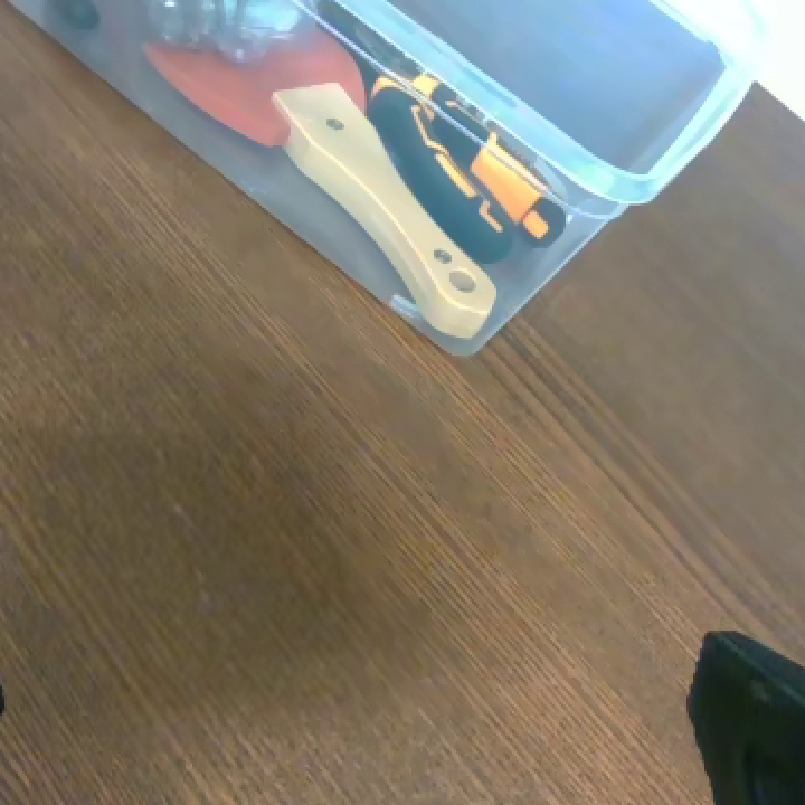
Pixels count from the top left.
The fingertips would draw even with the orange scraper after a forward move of 25.2 cm.
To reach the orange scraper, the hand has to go left.
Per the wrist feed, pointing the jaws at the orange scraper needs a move up.
